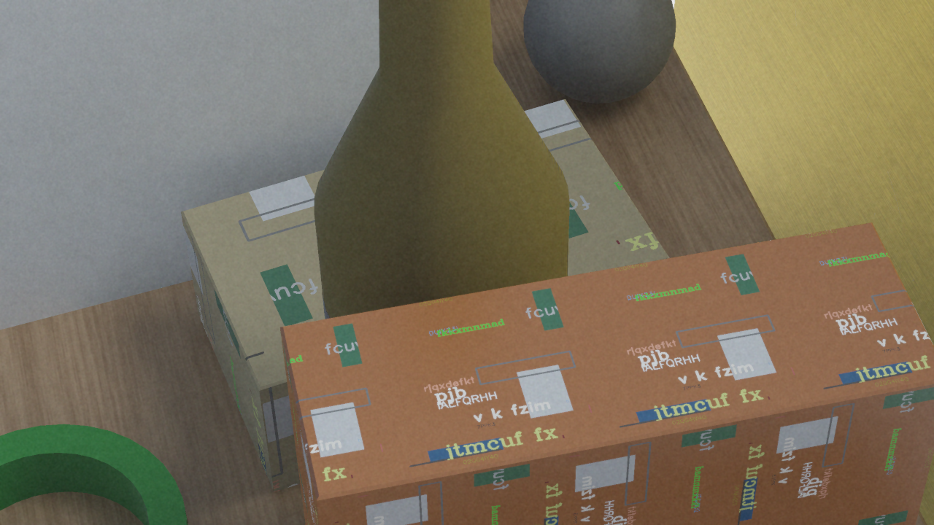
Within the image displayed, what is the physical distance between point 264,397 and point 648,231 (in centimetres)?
15.9

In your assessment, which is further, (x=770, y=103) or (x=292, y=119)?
(x=770, y=103)

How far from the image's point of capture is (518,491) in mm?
515

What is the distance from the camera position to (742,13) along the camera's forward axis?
1458 mm

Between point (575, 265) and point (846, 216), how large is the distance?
0.63 meters

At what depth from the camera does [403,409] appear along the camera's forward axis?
517 mm

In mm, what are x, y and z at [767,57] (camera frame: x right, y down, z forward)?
(212, -144, 1425)

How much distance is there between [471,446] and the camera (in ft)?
1.67

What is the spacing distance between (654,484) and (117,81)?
0.31m

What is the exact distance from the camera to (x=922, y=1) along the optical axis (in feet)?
3.78

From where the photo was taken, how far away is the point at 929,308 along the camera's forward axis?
4.053ft

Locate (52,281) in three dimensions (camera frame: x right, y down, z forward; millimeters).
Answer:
(-166, 8, 808)

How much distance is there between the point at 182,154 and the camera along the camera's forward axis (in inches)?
30.83

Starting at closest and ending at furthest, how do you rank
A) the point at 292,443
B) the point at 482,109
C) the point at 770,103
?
the point at 482,109, the point at 292,443, the point at 770,103

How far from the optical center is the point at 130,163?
77.7 cm

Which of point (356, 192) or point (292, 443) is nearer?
point (356, 192)

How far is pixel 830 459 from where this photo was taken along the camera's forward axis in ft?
1.76

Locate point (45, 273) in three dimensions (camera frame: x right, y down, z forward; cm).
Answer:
(-16.7, 0.4, 80.3)

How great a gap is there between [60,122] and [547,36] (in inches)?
8.71

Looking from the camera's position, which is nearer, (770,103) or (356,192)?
(356,192)

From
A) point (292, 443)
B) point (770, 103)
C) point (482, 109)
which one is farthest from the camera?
point (770, 103)

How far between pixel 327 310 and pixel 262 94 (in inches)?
7.04

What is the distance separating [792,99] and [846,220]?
0.10 m
